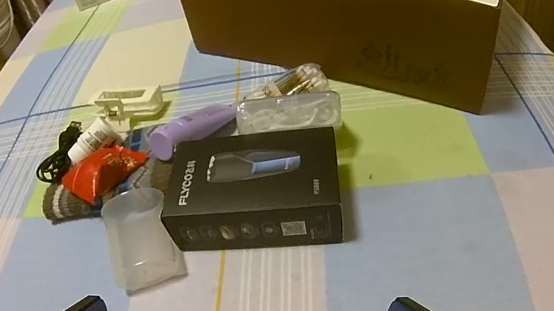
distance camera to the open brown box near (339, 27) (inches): 14.7
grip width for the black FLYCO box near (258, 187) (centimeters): 8.8
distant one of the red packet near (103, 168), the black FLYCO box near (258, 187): red packet
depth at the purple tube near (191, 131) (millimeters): 364
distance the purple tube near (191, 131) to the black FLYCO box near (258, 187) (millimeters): 101
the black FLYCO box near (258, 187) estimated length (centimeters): 12.5
